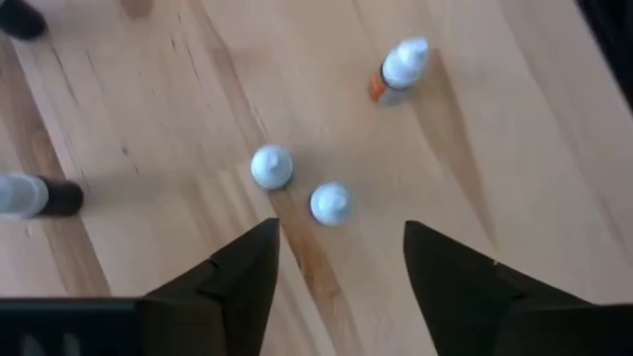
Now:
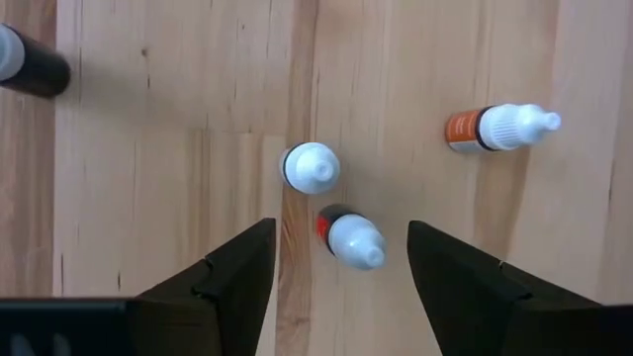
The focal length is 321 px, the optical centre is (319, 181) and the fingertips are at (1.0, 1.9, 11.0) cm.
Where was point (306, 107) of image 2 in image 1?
[256, 131]
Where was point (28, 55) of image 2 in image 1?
[50, 190]
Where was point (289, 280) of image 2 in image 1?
[308, 265]
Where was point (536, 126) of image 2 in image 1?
[413, 53]
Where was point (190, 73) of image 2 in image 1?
[163, 149]
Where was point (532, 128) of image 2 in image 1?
[412, 56]
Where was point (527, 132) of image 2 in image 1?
[411, 61]
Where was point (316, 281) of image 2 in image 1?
[329, 255]
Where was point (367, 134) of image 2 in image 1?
[311, 126]
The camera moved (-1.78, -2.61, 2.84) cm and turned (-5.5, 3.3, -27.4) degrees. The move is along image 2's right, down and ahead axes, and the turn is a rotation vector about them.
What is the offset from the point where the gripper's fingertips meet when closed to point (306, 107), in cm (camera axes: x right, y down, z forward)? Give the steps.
Same point in image 1: (256, 131)
Lens distortion: small
Without the rotation = (256, 131) rotated by (5.5, -3.3, 27.4) degrees = (274, 70)
Shift in y = 70 - 107 = -37 px
Pixels from centre = 70 - 181 = -111 px
Depth = (focal length · move down - pixels from centre · move ahead) / shift = (321 · (-2.61) - (-111) · 2.84) / (-37) = (-837.81 - (-315.24)) / (-37) = -522.57 / (-37) = 14.1 cm
Right of the camera = (x - centre x) · depth / focal length = (306 - 319) · 14.1 / 321 = -0.6 cm
Down from the camera = (y - centre y) · depth / focal length = (107 - 181) · 14.1 / 321 = -3.3 cm
Offset = (right, down, depth) - fingertips = (-0.6, -3.3, 14.1) - (1.0, 1.9, 11.0) = (-1.6, -5.2, 3.1) cm
Would closing now pinch that exact spot? no
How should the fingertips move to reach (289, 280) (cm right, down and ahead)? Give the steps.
Same point in image 1: (308, 265)
Lens distortion: small
Without the rotation = (308, 265) rotated by (5.5, -3.3, 27.4) degrees = (261, 216)
Shift in y = 216 - 280 = -64 px
Pixels from centre = 216 - 181 = 35 px
Depth = (focal length · move down - pixels from centre · move ahead) / shift = (321 · (-2.61) - 35 · 2.84) / (-64) = (-837.81 - 99.4) / (-64) = -937.21 / (-64) = 14.6 cm
Right of the camera = (x - centre x) · depth / focal length = (289 - 319) · 14.6 / 321 = -1.4 cm
Down from the camera = (y - centre y) · depth / focal length = (280 - 181) · 14.6 / 321 = 4.5 cm
Offset = (right, down, depth) - fingertips = (-1.4, 4.5, 14.6) - (1.0, 1.9, 11.0) = (-2.4, 2.6, 3.6) cm
Would closing now pinch that exact spot? no
